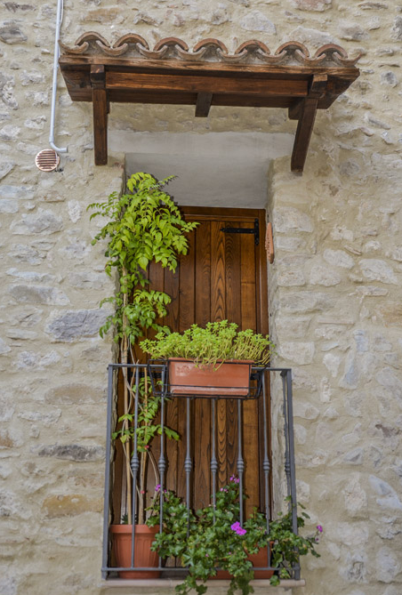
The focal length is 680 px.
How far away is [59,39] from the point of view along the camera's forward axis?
419 cm

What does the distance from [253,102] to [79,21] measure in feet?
4.14

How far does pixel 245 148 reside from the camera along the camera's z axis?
4162 mm

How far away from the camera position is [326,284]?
154 inches

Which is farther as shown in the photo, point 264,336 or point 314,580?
point 264,336

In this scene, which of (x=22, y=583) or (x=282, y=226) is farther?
(x=282, y=226)

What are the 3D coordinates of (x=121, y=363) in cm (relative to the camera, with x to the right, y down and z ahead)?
(-44, 36, 374)

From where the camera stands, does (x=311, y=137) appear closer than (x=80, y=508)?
No

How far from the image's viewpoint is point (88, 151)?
4.08 m

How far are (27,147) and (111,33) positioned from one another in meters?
0.92

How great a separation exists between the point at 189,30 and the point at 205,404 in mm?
2359

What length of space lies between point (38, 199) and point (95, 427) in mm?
1377

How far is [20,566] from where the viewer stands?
335cm

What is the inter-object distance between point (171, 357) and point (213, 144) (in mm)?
1459

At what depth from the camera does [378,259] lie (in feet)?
13.1

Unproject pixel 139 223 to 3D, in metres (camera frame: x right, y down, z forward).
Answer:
(-0.35, -0.41, 3.80)

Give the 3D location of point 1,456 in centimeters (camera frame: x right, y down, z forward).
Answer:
(-104, 83, 353)

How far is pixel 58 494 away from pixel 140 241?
1434 millimetres

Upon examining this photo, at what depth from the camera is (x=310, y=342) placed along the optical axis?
12.5ft

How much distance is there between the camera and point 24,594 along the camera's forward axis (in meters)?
3.31

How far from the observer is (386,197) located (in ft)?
13.5
